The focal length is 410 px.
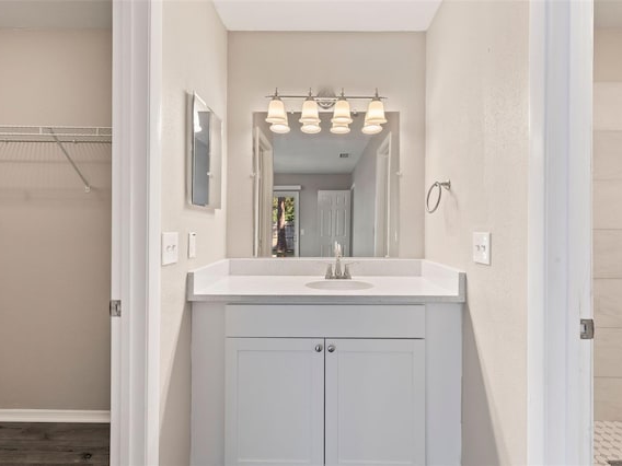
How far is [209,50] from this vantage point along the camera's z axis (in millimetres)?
2019

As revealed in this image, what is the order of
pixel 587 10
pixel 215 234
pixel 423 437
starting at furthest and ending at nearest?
pixel 215 234
pixel 423 437
pixel 587 10

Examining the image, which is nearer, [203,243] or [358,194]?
[203,243]

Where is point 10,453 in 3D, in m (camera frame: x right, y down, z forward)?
(-1.48, 1.09, 2.06)

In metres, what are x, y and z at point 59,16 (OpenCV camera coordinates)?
(-1.36, -1.17, 2.26)

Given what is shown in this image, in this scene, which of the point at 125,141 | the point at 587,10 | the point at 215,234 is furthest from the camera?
the point at 215,234

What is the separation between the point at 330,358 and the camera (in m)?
1.67

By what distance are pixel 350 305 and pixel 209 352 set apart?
617 mm

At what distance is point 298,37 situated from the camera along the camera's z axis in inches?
92.7

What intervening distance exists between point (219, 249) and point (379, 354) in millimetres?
1040

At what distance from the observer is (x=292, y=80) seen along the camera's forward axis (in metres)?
2.37

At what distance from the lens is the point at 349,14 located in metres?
2.18

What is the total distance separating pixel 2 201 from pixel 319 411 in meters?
2.13

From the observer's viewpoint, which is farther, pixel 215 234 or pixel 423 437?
pixel 215 234

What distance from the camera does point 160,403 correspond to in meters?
1.42

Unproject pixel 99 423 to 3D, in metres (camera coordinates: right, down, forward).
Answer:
(-1.20, 1.08, 2.35)

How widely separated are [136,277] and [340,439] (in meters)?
1.03

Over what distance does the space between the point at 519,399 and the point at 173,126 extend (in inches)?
57.8

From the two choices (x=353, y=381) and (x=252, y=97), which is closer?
(x=353, y=381)

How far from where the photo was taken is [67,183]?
2.38 metres

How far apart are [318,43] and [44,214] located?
1.85m

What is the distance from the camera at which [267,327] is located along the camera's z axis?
169cm

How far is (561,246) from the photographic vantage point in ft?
3.42
